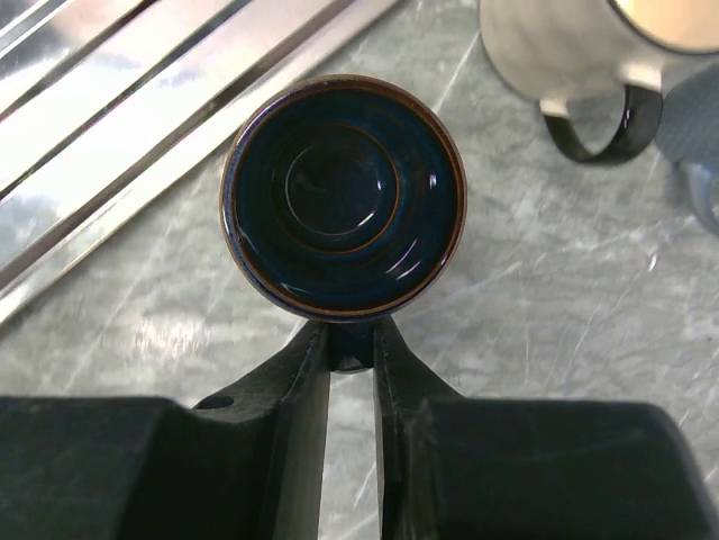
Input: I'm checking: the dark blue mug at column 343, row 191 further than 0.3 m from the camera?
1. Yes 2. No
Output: 2
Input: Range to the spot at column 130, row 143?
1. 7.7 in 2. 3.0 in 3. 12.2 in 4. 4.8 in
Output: 1
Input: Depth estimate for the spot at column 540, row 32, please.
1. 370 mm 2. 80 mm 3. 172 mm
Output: 3
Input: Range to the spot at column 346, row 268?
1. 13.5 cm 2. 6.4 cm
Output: 1
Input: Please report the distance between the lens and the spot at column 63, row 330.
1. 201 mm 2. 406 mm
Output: 1
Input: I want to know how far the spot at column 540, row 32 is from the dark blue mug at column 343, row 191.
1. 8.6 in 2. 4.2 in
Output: 2
